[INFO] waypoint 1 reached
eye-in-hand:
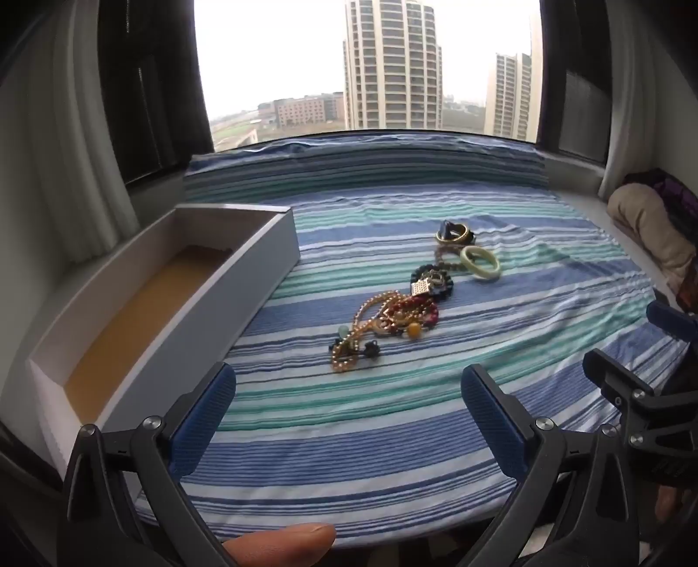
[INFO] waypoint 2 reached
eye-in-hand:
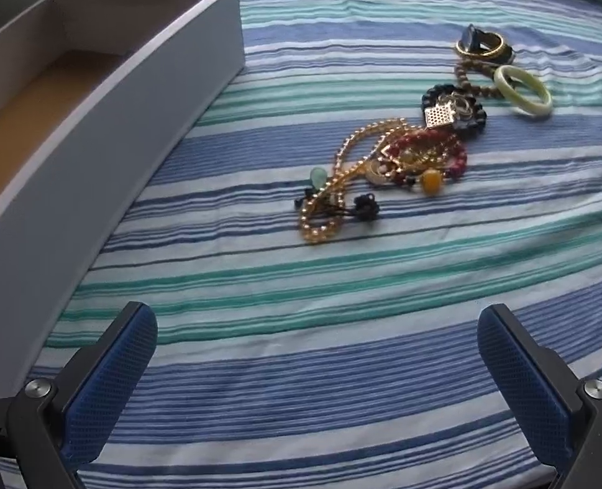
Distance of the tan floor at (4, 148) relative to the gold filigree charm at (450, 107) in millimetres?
around 484mm
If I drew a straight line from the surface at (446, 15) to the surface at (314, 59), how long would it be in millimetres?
around 248mm
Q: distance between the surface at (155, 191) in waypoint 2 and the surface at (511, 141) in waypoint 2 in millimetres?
around 331mm
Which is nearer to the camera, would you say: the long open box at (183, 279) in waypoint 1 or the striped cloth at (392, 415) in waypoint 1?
the striped cloth
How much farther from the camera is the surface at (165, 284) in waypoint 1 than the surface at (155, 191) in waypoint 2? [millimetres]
145mm
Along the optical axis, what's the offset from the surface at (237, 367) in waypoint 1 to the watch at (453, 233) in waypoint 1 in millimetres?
around 182mm
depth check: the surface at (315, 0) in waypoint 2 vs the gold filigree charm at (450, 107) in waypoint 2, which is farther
the surface at (315, 0) in waypoint 2
